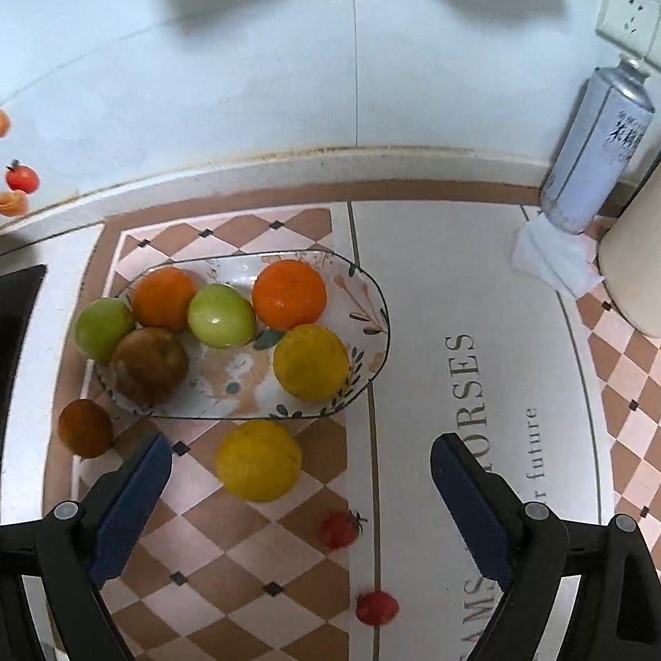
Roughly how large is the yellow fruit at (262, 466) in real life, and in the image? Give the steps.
True size ≈ 5.8 cm
Edge pixels: (232, 429), (284, 494)
Size in the image = √((284 − 232)² + (494 − 429)²) = 83 px
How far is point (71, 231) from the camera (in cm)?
43.6
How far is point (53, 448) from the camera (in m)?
0.300
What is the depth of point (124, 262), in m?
0.388
